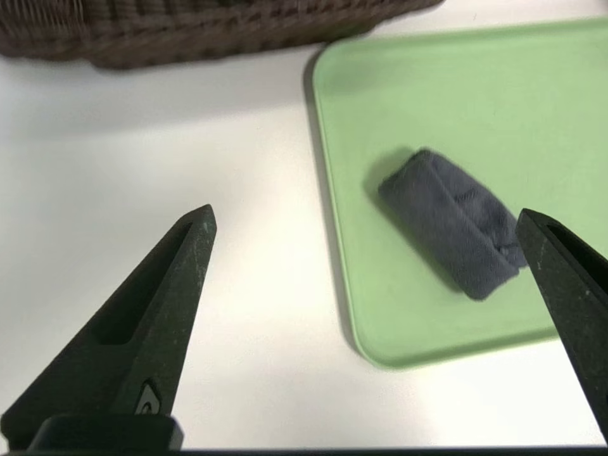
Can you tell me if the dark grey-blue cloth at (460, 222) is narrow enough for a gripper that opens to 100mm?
yes
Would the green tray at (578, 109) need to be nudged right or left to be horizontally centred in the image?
left
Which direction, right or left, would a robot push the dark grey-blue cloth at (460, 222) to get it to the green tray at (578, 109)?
right
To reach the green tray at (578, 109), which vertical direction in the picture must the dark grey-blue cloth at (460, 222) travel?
up
